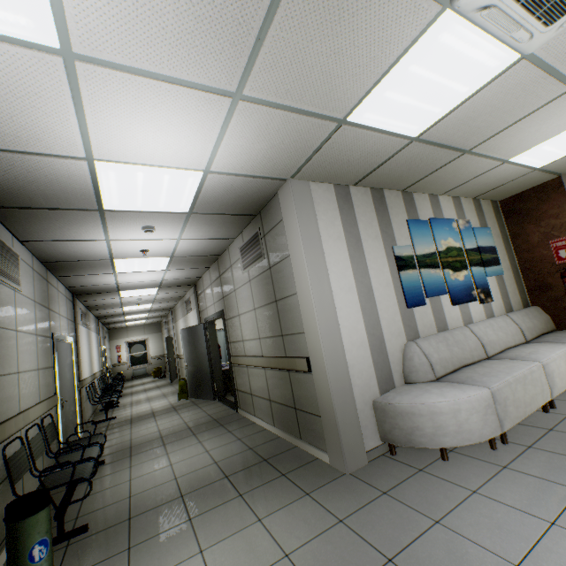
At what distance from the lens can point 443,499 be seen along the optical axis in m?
2.29

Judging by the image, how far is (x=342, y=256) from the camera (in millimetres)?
3545

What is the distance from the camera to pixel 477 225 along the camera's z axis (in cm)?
523

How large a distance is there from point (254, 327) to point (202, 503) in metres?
2.46

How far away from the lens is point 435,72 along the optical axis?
2.19 metres

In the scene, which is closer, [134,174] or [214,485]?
[134,174]

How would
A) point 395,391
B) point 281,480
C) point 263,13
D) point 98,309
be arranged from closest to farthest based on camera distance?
point 263,13
point 281,480
point 395,391
point 98,309

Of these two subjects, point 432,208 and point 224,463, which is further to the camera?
point 432,208

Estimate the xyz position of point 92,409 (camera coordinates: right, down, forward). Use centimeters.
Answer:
(-560, 370, 831)

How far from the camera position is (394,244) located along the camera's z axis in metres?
4.05

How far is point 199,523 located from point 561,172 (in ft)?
23.5

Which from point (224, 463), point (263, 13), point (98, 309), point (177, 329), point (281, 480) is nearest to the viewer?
point (263, 13)

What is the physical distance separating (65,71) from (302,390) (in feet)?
11.8

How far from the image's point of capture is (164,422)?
20.5 ft

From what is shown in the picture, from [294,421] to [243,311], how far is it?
2084 mm

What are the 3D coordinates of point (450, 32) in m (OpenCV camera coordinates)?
(1.11, -1.66, 1.88)

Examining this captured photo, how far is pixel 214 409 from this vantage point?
659cm

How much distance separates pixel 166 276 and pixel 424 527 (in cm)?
654

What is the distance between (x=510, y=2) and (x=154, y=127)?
2.47m

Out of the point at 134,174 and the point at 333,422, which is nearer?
the point at 134,174

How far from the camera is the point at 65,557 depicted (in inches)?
95.6

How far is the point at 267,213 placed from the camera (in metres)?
4.00

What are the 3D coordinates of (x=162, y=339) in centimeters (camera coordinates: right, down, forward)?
(-800, 372, 1877)
